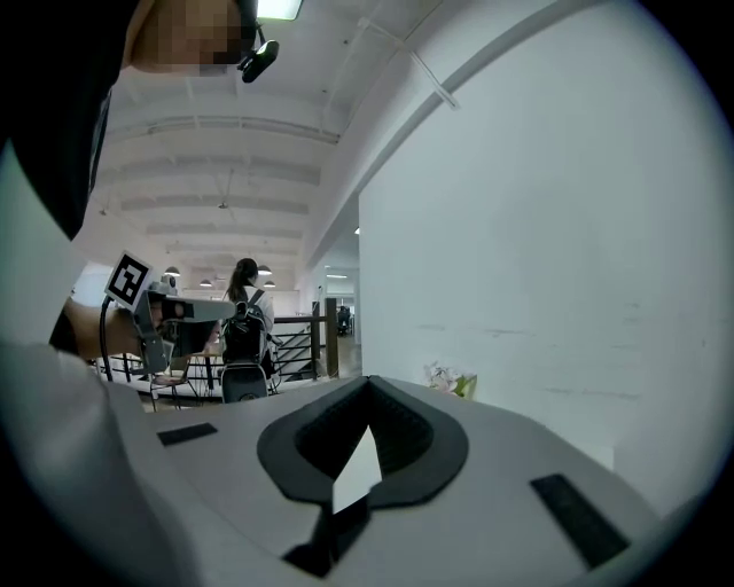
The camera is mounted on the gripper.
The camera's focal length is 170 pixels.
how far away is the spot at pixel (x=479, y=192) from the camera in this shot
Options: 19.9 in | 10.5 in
19.9 in
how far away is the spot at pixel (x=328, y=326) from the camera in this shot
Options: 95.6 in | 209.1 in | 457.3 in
95.6 in
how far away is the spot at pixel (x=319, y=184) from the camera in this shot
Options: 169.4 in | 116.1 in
116.1 in
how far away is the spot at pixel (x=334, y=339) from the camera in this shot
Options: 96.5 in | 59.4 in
96.5 in
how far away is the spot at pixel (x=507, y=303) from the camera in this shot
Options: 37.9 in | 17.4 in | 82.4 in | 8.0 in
17.4 in
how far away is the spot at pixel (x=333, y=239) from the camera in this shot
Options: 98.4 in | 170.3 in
98.4 in
